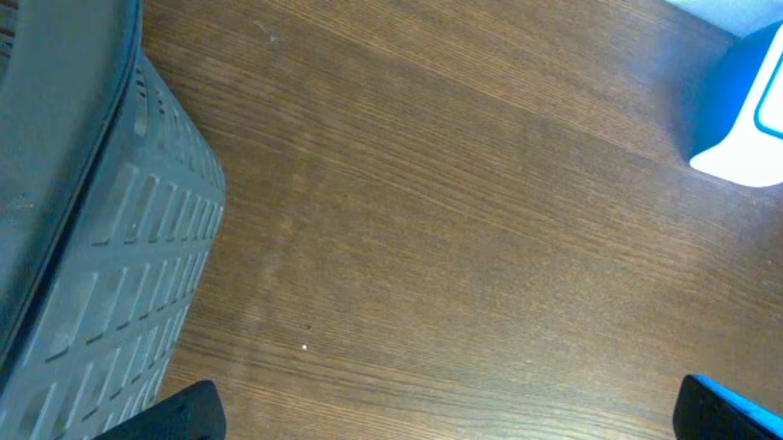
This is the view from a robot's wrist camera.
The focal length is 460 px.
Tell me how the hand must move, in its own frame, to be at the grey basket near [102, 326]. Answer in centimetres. left by 13 cm, down by 3 cm, forward by 6 cm
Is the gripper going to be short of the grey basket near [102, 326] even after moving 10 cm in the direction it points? no
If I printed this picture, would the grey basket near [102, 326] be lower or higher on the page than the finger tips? higher
